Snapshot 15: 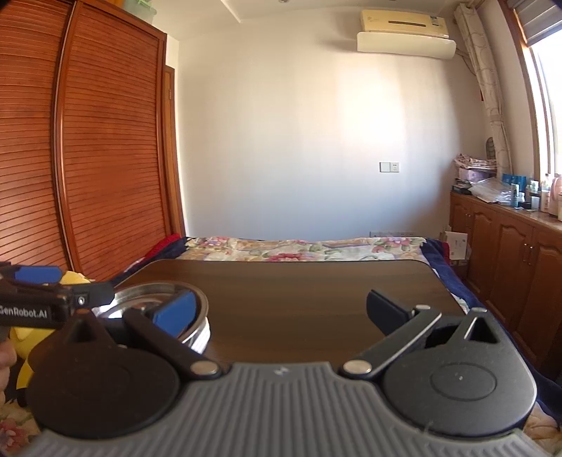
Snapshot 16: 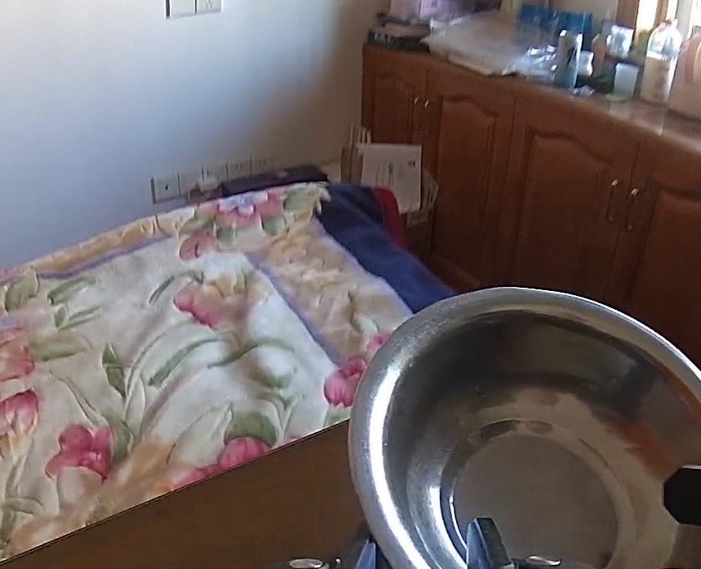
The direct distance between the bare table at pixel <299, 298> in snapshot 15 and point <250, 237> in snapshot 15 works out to 1994 millimetres.
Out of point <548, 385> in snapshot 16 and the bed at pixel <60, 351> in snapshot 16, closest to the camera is point <548, 385> in snapshot 16.
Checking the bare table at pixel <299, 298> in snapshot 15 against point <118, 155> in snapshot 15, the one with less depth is the bare table at pixel <299, 298> in snapshot 15.
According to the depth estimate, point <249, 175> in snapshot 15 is 2260 millimetres from the camera.
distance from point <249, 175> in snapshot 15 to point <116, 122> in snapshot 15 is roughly 1391 millimetres
